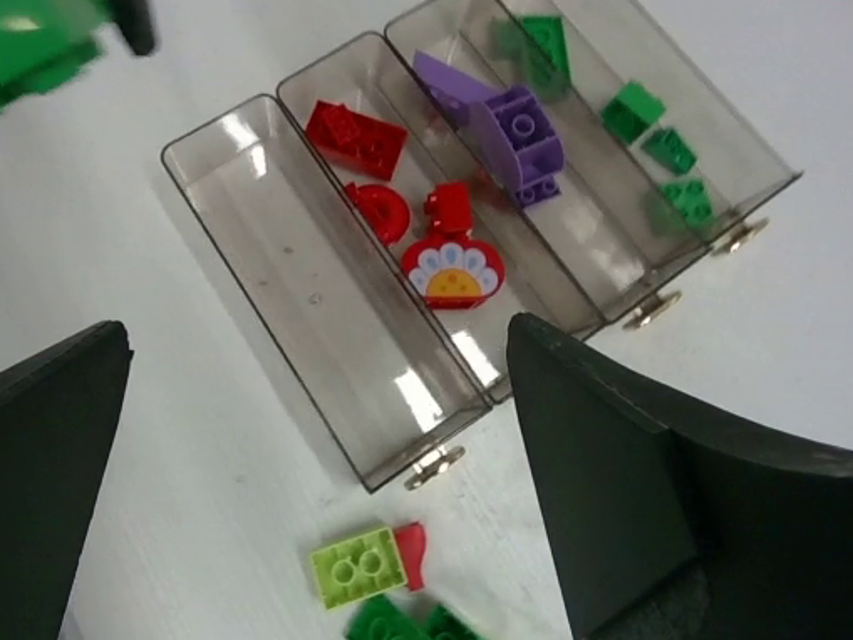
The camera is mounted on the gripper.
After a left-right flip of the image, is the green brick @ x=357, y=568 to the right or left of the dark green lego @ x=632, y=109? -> right
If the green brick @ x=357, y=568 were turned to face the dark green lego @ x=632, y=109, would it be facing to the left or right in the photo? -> right
